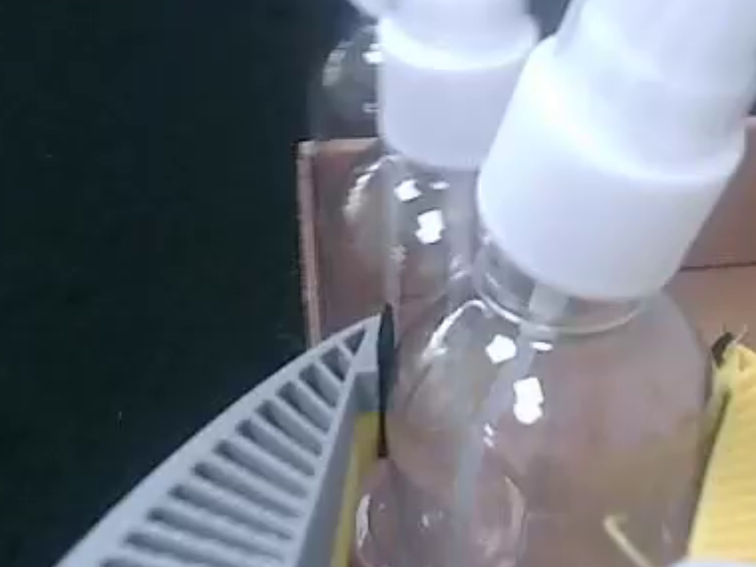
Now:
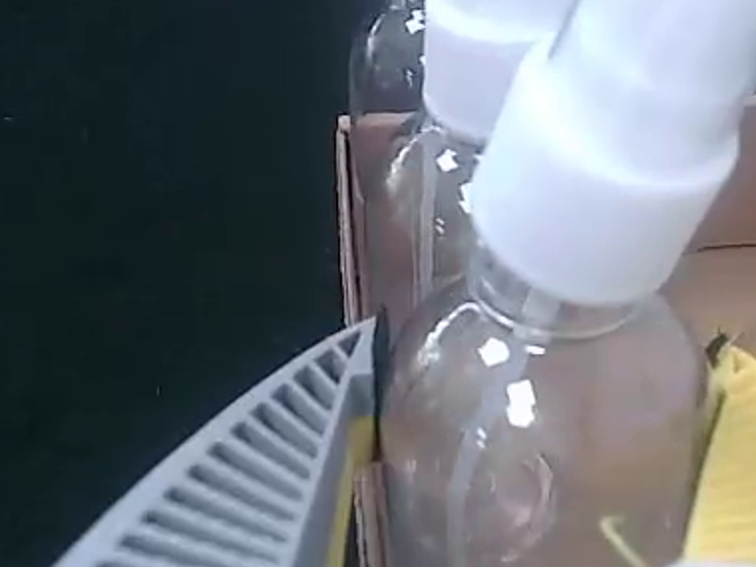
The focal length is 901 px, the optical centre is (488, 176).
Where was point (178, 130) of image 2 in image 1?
[140, 152]
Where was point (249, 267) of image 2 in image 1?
[210, 292]
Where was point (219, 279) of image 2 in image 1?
[179, 304]
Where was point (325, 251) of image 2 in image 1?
[287, 276]
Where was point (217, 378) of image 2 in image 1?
[174, 407]
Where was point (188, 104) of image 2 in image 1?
[151, 125]
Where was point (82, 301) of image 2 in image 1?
[37, 327]
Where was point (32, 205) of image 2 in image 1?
out of view
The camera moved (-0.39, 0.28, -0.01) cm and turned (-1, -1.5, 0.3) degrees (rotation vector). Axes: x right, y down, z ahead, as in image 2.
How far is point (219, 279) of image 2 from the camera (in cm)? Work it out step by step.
Match in image 1: (179, 304)
Lens distortion: small
Corrected for the turn = (179, 304) rotated by (1, 1.5, -0.3) degrees = (206, 289)
Parallax in x = 206 - 219 = -13 px
Pixels from centre = 206 - 488 = -282 px
Depth = (focal length × move right - pixels from centre × move ahead) / parallax = (901 × (-0.39) - (-282) × (-0.01)) / (-13) = (-351.39 - 2.82) / (-13) = -354.21 / (-13) = 27.2 cm
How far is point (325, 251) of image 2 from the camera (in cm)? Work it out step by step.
Match in image 1: (287, 276)
Lens distortion: small
Corrected for the turn = (287, 276) rotated by (1, 1.5, -0.3) degrees = (312, 261)
Parallax in x = 312 - 325 = -13 px
Pixels from centre = 312 - 488 = -176 px
Depth = (focal length × move right - pixels from centre × move ahead) / parallax = (901 × (-0.39) - (-176) × (-0.01)) / (-13) = (-351.39 - 1.76) / (-13) = -353.15 / (-13) = 27.2 cm
